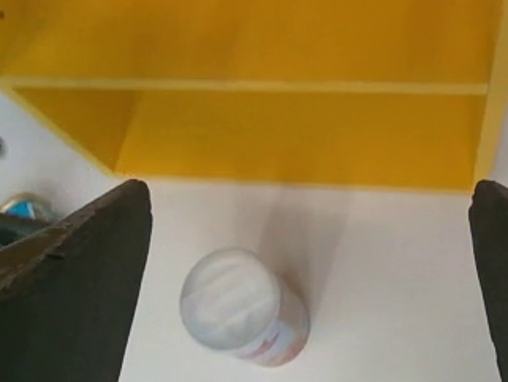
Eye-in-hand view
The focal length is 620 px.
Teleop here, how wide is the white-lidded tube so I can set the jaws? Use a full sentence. The width across the white-lidded tube works out to 6 centimeters.
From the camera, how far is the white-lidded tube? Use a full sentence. Along the camera's viewing axis, the white-lidded tube is 39 centimeters out.
